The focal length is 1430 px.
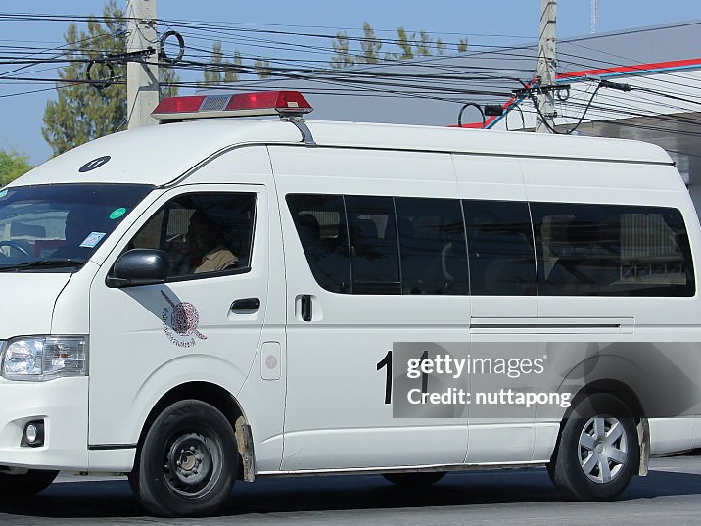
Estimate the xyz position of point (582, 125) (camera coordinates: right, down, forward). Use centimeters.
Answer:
(576, -341, 3589)

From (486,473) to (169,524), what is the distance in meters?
5.72

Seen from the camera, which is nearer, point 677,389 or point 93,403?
point 93,403

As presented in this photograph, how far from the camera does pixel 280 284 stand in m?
10.2

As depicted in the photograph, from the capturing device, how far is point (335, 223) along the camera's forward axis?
34.6 feet

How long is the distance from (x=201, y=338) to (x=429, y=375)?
1961 millimetres

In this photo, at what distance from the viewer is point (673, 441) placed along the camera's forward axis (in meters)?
12.3

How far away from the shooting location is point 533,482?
537 inches

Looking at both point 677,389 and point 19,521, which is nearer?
point 19,521

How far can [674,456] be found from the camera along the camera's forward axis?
16.9m

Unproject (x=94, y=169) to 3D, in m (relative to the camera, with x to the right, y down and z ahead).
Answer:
(-1.85, -0.67, 10.29)

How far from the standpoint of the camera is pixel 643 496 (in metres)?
12.7

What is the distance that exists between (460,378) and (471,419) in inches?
13.9

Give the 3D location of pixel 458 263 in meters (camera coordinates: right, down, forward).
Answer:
(0.84, 0.00, 11.14)

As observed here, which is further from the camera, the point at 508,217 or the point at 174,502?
the point at 508,217

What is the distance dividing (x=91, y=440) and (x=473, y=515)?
317cm

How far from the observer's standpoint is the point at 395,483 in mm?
13002

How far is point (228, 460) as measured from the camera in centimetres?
994

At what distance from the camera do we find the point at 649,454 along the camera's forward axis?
477 inches

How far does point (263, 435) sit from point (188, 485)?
0.66 meters

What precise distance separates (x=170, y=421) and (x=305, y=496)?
2.51 metres
